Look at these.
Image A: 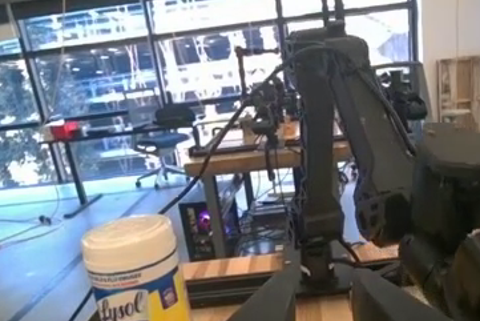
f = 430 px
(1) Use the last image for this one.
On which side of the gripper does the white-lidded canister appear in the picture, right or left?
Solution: Left
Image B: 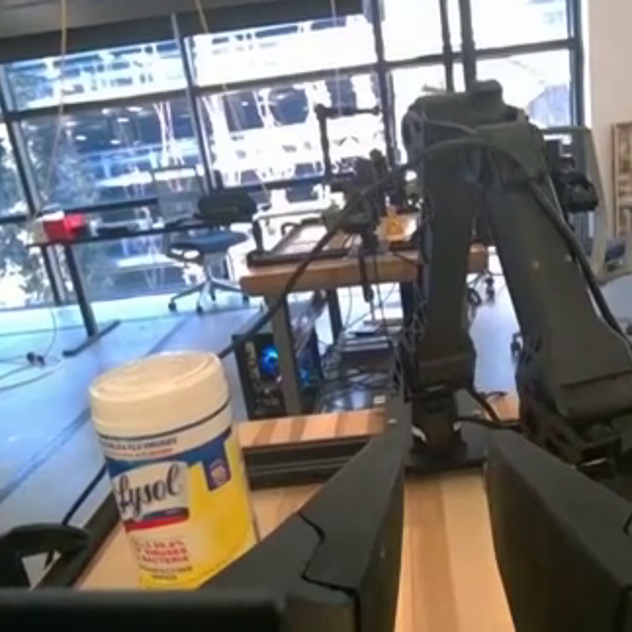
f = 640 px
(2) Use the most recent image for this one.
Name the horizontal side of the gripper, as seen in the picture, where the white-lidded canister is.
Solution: Left
